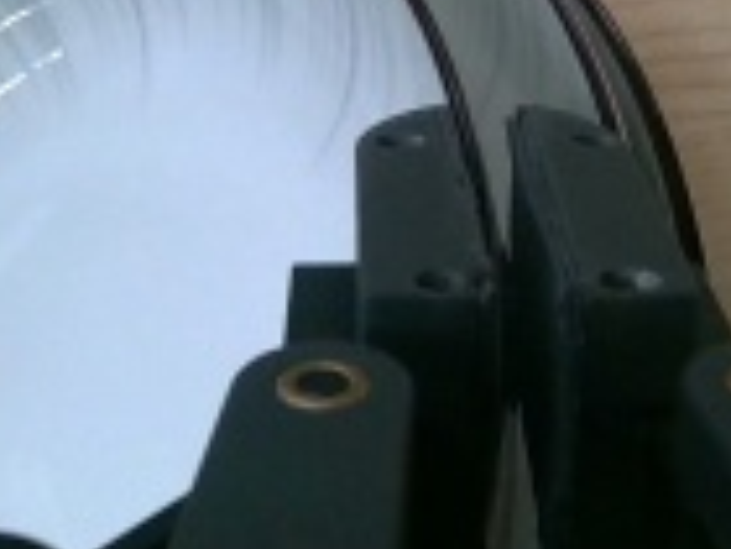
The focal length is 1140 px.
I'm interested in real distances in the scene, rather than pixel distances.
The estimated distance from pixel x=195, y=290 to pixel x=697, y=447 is 12 cm.
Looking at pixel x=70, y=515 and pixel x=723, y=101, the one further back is pixel x=70, y=515.
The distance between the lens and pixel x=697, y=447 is 7 cm.
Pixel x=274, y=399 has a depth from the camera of 7 cm.
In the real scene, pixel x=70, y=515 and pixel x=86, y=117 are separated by 7 cm, point to point.
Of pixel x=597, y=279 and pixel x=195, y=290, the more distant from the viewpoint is pixel x=195, y=290.
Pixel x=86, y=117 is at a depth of 20 cm.
